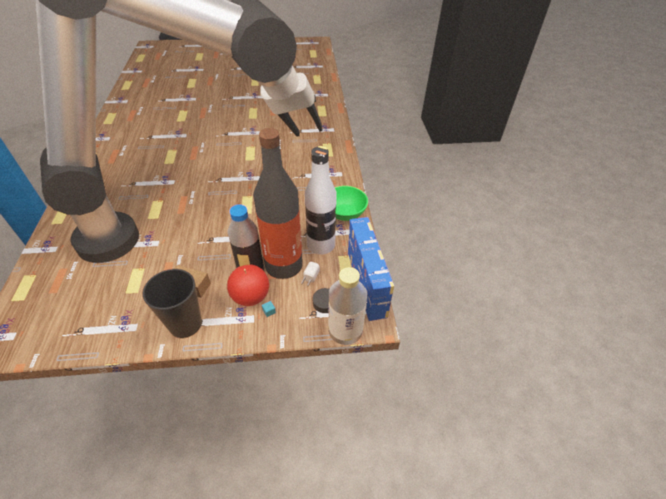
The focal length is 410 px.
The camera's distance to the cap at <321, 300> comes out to 0.757 m.
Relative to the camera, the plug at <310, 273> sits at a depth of 0.789 m.
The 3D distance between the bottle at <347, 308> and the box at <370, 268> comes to 0.101 m.
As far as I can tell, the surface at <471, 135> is 2.623 m from the camera.
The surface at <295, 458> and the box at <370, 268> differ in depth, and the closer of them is the box at <370, 268>.
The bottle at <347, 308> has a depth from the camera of 0.636 m.
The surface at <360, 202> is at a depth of 0.944 m.
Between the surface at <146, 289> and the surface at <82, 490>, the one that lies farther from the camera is the surface at <82, 490>.
